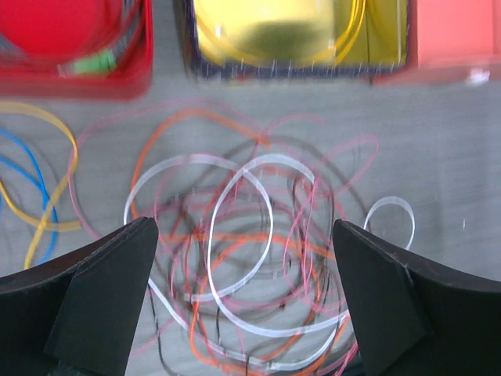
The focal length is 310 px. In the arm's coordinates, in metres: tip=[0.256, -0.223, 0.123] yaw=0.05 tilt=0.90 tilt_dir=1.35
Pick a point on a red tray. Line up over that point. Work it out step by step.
Red tray: pixel (129, 81)
Spot straight below the gripper: (203, 209)
Gap right in the picture ~ -0.054 m
Gap up in the picture ~ 0.081 m
Picture right, in the arm's axes = (cos(yaw), sin(yaw)) = (cos(0.05), sin(0.05)) = (0.999, 0.050)
Picture up, in the arm's axes = (-sin(yaw), cos(yaw)) = (-0.050, 0.999)
Move = gap right * picture right + gap up * picture up = -0.054 * (0.999, 0.050) + 0.081 * (-0.050, 0.999) = (-0.058, 0.078) m
Target = tip + move = (0.256, -0.223) + (-0.058, 0.078) = (0.198, -0.145) m
Distance to move = sqrt((-0.058)**2 + 0.078**2) = 0.097 m
Already lined up (within 0.02 m)? 0.097 >= 0.02, so no
